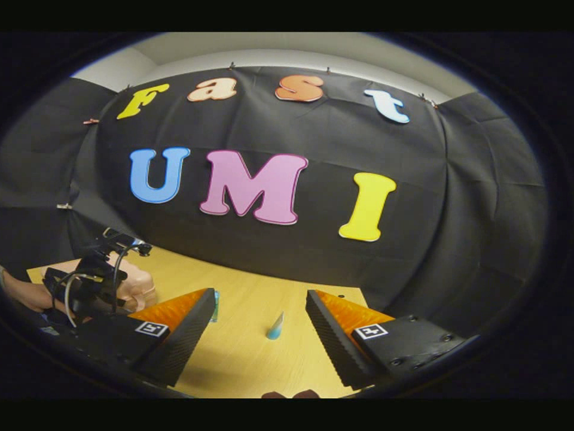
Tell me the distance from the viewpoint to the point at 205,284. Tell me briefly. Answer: Close to 58.7cm.
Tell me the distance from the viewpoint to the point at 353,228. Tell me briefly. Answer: Close to 64.8cm.
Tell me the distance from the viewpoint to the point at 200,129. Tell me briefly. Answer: Close to 60.4cm.
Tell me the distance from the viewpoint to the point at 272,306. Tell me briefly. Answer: Close to 52.7cm.
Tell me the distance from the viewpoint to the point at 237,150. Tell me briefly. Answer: Close to 61.8cm.
